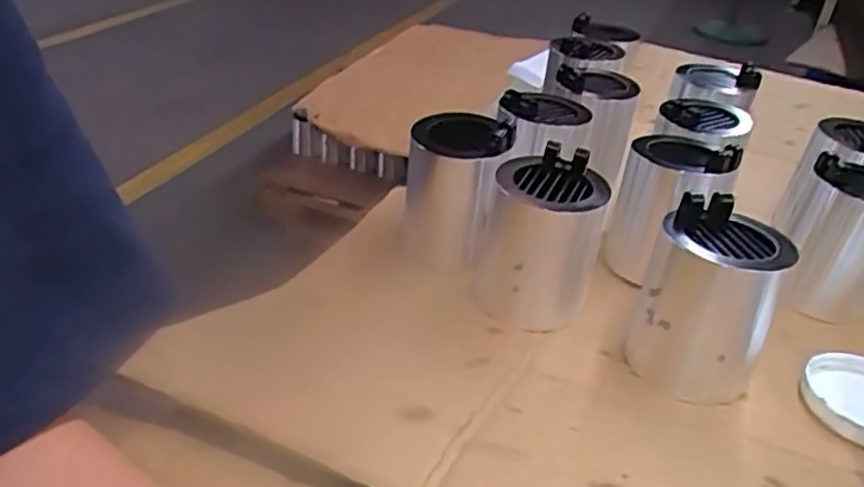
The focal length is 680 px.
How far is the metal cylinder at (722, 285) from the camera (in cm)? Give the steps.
Edge pixels: (733, 196), (658, 387)
Physical size ≈ 14.3 cm
Apparent size = √((733 − 658)² + (387 − 196)²) = 205 px
Depth = focal length × physical size ÷ apparent size = 680 × 14.3 ÷ 205 = 47.4 cm
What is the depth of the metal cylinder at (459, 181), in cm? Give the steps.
Edge pixels: (469, 112), (420, 259)
Physical size ≈ 13.4 cm
Apparent size = √((469 − 420)² + (259 − 112)²) = 155 px
Depth = focal length × physical size ÷ apparent size = 680 × 13.4 ÷ 155 = 58.8 cm
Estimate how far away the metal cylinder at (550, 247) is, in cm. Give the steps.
Edge pixels: (558, 142), (515, 328)
Physical size ≈ 15.0 cm
Apparent size = √((558 − 515)² + (328 − 142)²) = 191 px
Depth = focal length × physical size ÷ apparent size = 680 × 15.0 ÷ 191 = 53.4 cm
